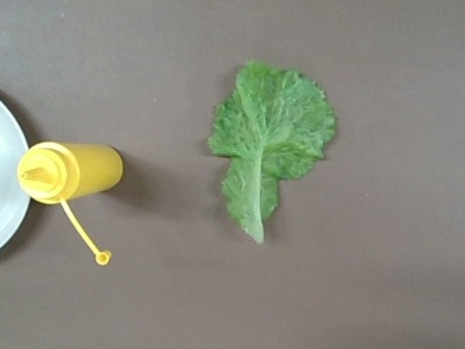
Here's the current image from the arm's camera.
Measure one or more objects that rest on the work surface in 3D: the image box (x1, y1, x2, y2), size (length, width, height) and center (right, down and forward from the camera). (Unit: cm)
yellow squeeze bottle: [17, 141, 123, 265]; [10.3, 4.5, 15.5]; [-11.8, 2.1, 48.5] cm
green lettuce leaf: [208, 61, 335, 243]; [15.3, 11.0, 2.5]; [2.8, -3.1, 53.8] cm

